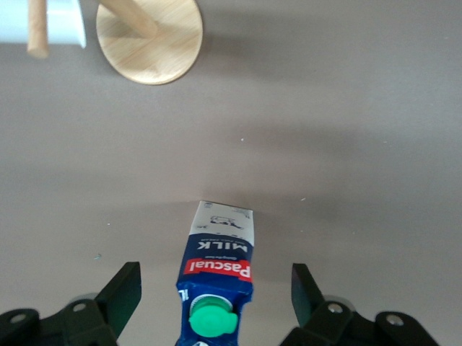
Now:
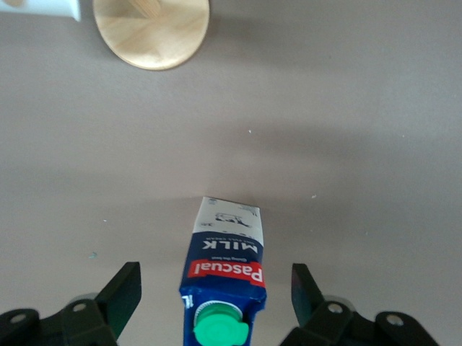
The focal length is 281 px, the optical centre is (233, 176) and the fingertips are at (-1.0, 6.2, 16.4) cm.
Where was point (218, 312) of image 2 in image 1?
[210, 304]
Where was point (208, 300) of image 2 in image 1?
[202, 293]
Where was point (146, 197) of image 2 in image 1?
[146, 201]
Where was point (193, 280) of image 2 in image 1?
[188, 276]
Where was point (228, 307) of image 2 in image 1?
[219, 299]
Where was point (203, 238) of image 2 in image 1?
[199, 240]
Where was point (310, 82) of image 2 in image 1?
[297, 93]
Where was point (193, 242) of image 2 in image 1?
[189, 243]
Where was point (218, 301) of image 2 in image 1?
[210, 295]
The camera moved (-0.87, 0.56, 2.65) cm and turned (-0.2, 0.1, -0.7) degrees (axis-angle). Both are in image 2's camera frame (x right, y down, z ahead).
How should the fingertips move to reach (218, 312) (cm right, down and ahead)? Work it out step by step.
Match in image 1: (210, 304)
Lens distortion: small
Corrected for the turn = (210, 304) rotated by (0.2, -0.1, 0.7) degrees = (208, 303)
Shift in x = 208 - 218 = -10 px
Pixels from centre = 208 - 233 = -25 px
Depth = (focal length * move right - pixels from centre * move ahead) / shift = (281 * (-0.87) - (-25) * 2.65) / (-10) = (-244.47 - (-66.25)) / (-10) = -178.22 / (-10) = 17.8 cm
Right of the camera = (x - centre x) * depth / focal length = (218 - 233) * 17.8 / 281 = -1.0 cm
Down from the camera = (y - centre y) * depth / focal length = (312 - 176) * 17.8 / 281 = 8.6 cm
Offset = (right, down, depth) - fingertips = (-1.0, 8.6, 17.8) - (-1.0, 6.2, 16.4) = (0.0, 2.4, 1.4) cm
If I closed now, would that point be between the fingertips? no
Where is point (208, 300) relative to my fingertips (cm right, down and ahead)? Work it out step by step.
Match in image 1: (202, 293)
Lens distortion: small
Corrected for the turn = (202, 293) rotated by (0.2, -0.1, 0.7) degrees = (200, 291)
Shift in y = 291 - 300 = -9 px, too small to triangulate
Depth by eye ~ 18.5 cm
Right of the camera = (x - centre x) * depth / focal length = (208 - 233) * 18.5 / 281 = -1.6 cm
Down from the camera = (y - centre y) * depth / focal length = (300 - 176) * 18.5 / 281 = 8.2 cm
Offset = (right, down, depth) - fingertips = (-1.6, 8.2, 18.5) - (-1.0, 6.2, 16.4) = (-0.6, 2.0, 2.1) cm
If I closed now, would that point be between the fingertips? no
